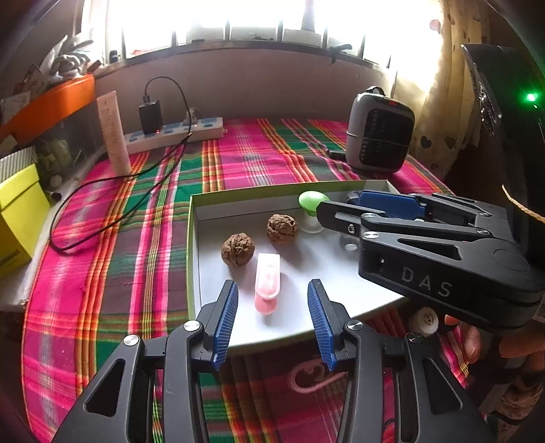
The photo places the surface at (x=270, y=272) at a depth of 6.0in.
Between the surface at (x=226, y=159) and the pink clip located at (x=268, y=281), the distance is 9.1in.
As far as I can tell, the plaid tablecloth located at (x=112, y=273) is 6.4in from the camera.
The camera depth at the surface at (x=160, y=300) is 6.0in.
